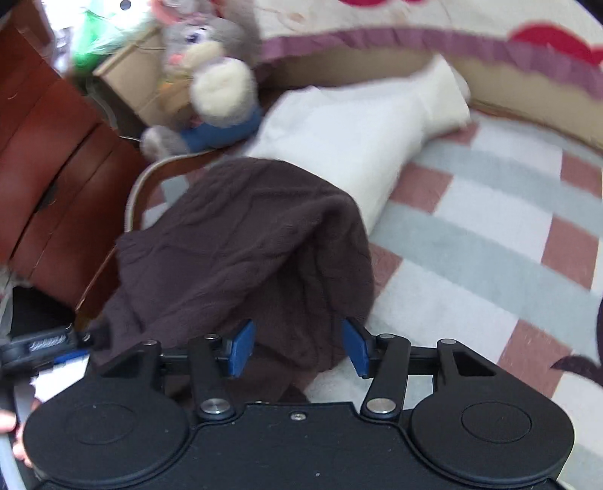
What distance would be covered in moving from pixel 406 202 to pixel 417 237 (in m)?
0.044

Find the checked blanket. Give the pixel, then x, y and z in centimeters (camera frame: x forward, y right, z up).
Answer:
(489,234), at (20.8, 17.4, 2.3)

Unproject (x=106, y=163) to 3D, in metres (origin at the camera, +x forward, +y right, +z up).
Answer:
(0.501, -0.424, 0.216)

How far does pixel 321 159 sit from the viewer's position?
256mm

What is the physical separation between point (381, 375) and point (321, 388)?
16.0cm

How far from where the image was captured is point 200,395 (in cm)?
6.0

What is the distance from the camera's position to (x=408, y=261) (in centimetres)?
23.4

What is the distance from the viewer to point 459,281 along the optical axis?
20.4 cm

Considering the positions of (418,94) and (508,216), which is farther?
(418,94)

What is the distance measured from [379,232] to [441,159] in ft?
0.387

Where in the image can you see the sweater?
[241, 241]

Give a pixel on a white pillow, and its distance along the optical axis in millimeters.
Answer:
(357, 127), 263 millimeters

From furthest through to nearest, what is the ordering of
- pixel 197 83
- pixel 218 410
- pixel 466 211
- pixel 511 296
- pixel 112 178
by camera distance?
pixel 112 178, pixel 197 83, pixel 466 211, pixel 511 296, pixel 218 410

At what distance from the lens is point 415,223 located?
24.9 centimetres

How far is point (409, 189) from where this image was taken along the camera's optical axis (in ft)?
0.885

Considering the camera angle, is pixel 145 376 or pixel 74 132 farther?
pixel 74 132

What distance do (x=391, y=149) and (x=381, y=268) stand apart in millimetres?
119

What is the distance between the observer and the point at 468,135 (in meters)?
0.269

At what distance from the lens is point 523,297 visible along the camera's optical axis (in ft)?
0.553

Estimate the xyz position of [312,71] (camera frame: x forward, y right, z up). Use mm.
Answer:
(481, 35, 385)
